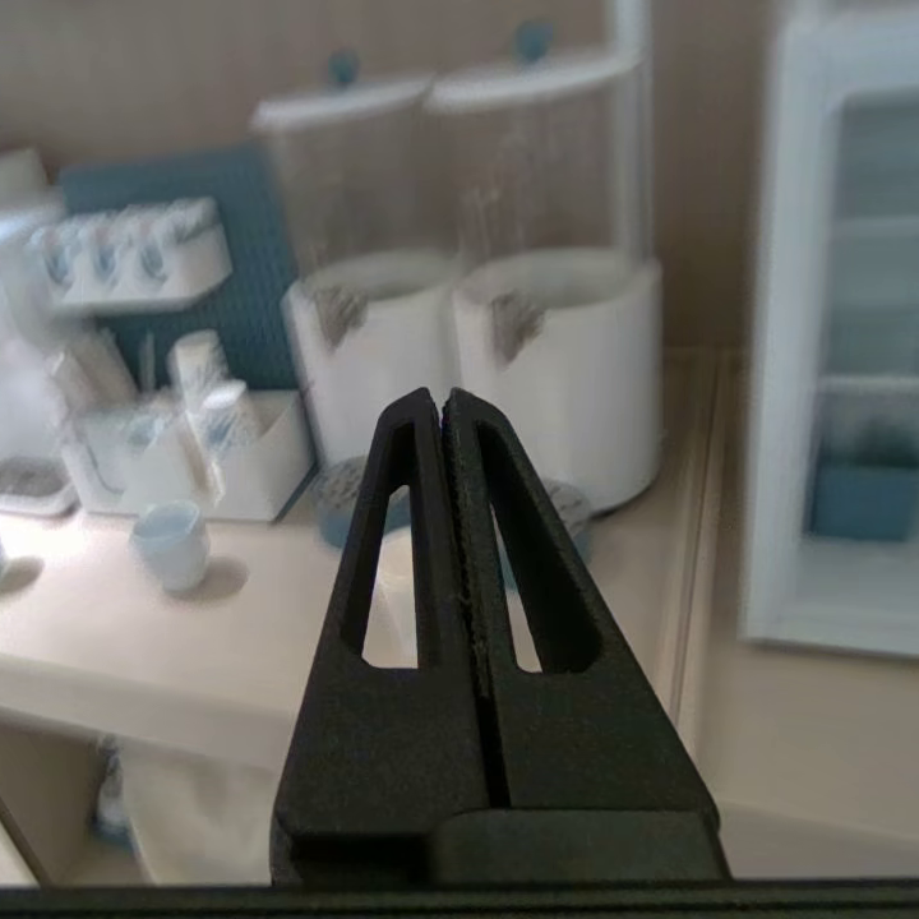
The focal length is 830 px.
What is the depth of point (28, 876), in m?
1.127
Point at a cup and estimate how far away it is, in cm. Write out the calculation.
Position in the image: (167, 534)
Endpoints: (161, 505), (181, 593)
Span in the image = √((181 - 161)² + (593 - 505)²) = 90 px
Physical span ≈ 9.9 cm
Distance from the camera = focal length · physical span / span in the image = 830 · 9.9 / 90 = 91.3 cm
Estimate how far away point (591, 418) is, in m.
0.826
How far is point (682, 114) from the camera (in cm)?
99.7
